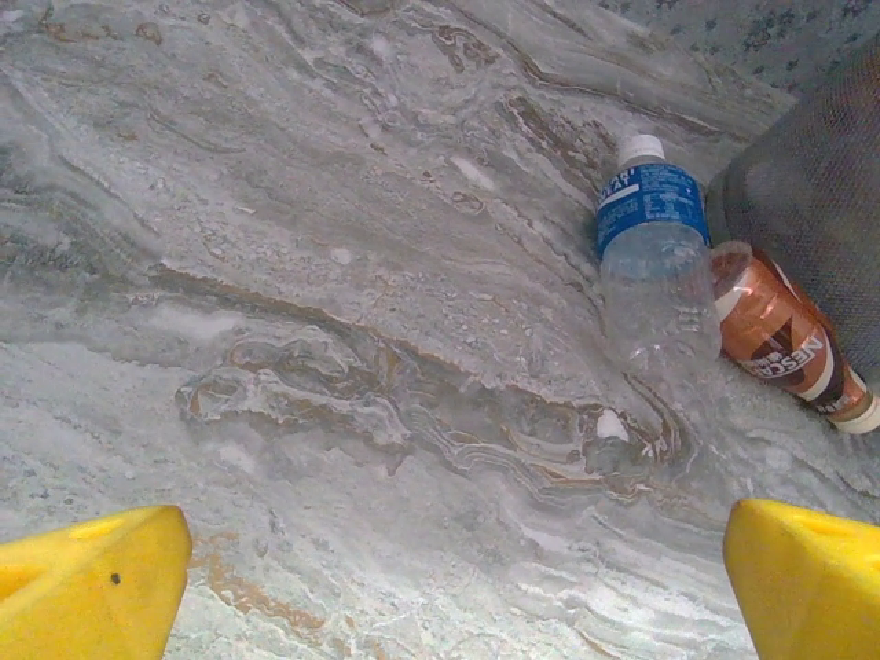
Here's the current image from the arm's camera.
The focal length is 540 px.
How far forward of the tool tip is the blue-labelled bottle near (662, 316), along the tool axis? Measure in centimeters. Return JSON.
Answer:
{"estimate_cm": 19.7}
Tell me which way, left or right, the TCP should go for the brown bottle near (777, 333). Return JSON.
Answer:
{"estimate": "right"}
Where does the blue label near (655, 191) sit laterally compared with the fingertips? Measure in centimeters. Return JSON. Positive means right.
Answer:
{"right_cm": 12.0}
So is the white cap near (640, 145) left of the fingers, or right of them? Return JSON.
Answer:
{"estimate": "right"}
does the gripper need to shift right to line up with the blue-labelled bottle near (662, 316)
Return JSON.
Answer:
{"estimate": true}
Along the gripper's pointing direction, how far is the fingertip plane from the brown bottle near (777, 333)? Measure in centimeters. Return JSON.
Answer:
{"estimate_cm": 22.5}
